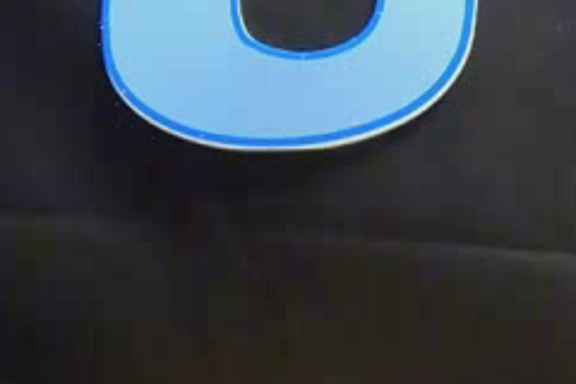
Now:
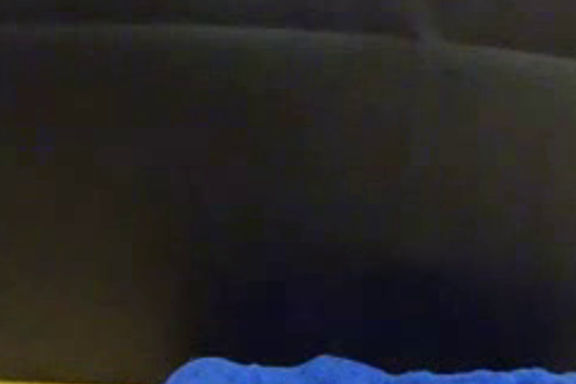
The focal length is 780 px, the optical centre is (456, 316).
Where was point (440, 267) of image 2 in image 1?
out of view
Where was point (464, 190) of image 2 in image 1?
out of view
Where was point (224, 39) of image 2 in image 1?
[508, 255]
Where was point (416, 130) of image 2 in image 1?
out of view
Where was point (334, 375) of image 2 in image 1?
out of view
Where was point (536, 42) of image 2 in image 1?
out of view
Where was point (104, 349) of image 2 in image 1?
out of view
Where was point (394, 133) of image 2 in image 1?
out of view
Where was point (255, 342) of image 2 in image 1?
out of view
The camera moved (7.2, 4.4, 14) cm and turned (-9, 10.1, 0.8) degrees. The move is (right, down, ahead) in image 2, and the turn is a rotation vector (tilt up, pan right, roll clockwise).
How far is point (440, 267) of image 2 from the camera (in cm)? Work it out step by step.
Match in image 1: out of view, so can't triangulate
Estimated depth ≈ 51.3 cm
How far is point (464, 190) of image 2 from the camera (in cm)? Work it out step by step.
Match in image 1: out of view, so can't triangulate
Estimated depth ≈ 48.7 cm
